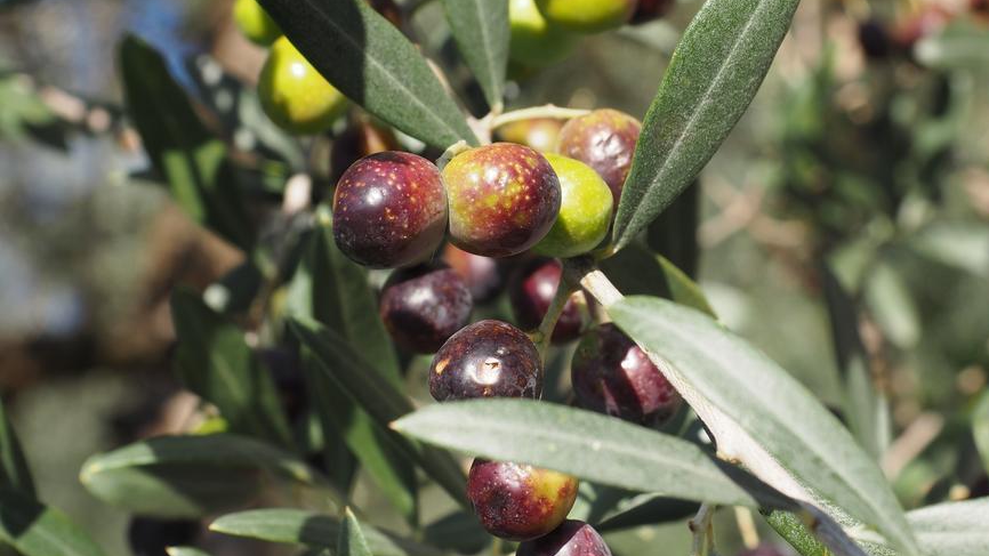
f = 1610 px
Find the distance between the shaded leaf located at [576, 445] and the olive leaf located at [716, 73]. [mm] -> About 67 millimeters
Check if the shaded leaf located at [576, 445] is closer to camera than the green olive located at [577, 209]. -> Yes
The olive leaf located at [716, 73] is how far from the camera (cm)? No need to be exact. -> About 24 centimeters
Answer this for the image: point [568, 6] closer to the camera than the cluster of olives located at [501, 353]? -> No
